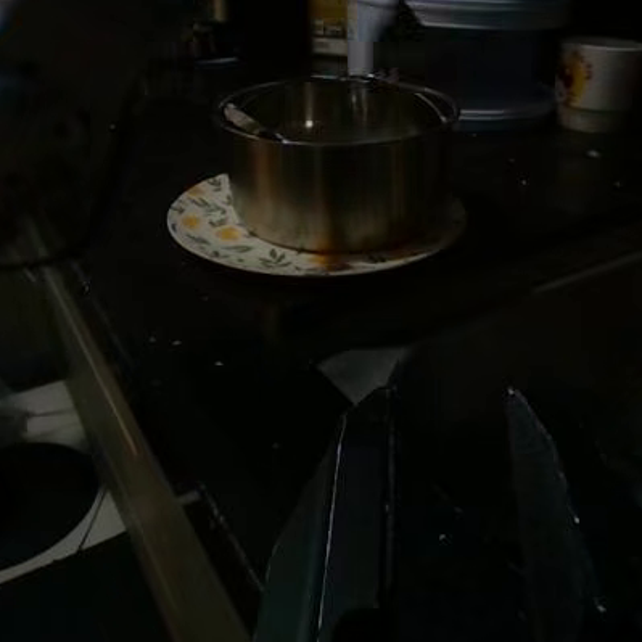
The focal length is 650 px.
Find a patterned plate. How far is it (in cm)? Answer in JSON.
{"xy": [222, 232], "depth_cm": 41.8}
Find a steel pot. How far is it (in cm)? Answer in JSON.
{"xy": [337, 160], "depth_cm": 35.8}
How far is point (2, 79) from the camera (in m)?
0.20
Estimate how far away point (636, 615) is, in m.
0.07
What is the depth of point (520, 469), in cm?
9.8
